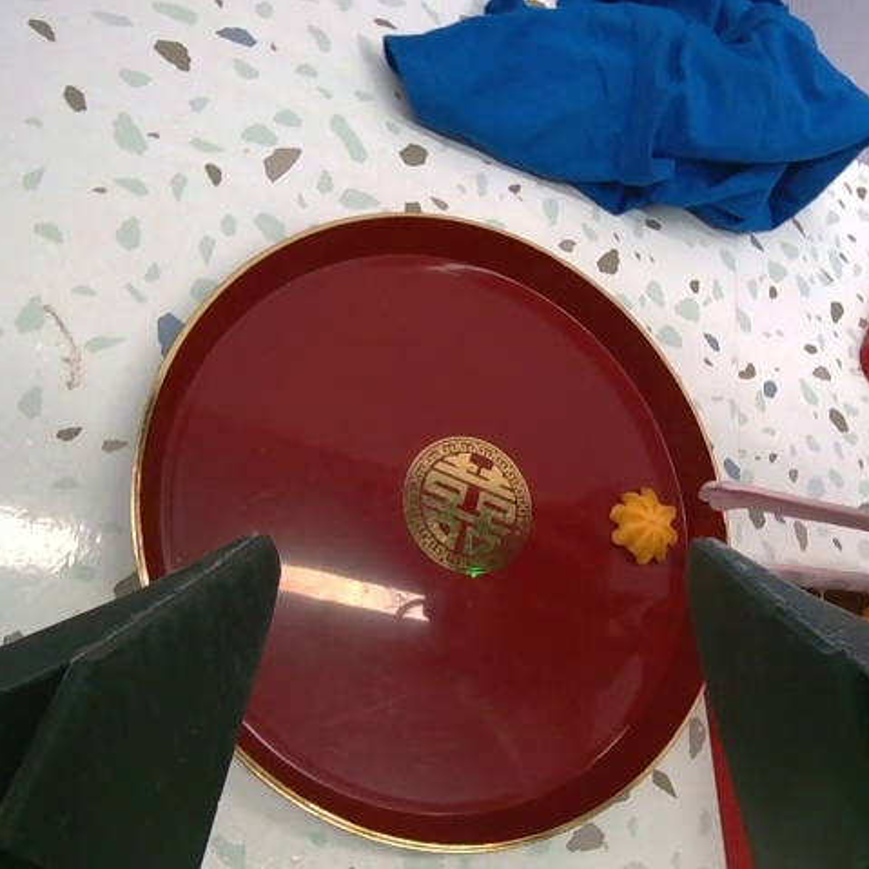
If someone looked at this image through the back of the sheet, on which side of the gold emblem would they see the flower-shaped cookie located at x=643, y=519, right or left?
left
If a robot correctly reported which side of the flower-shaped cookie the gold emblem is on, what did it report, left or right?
left
